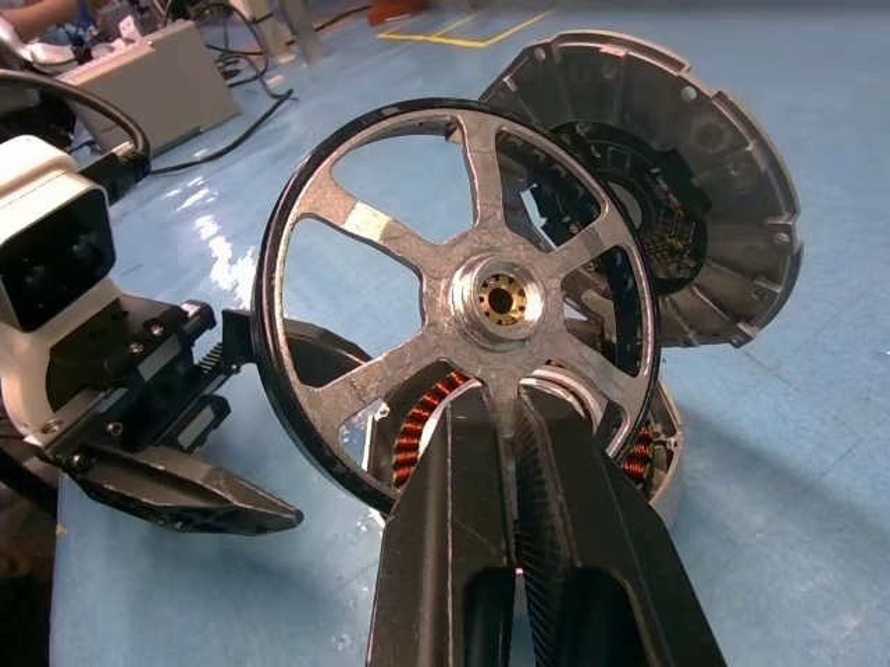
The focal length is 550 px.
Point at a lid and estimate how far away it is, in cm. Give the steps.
Position in the image: (700, 179)
Endpoints: (561, 34), (773, 318)
Apparent size = √((773 − 561)² + (318 − 34)²) = 354 px
Actual size ≈ 7.9 cm
Distance = focal length × actual size ÷ apparent size = 550 × 7.9 ÷ 354 = 12.3 cm
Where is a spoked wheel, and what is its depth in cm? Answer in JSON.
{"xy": [492, 295], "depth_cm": 10.2}
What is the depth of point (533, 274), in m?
0.104
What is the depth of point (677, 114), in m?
0.109
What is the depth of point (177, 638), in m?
0.190
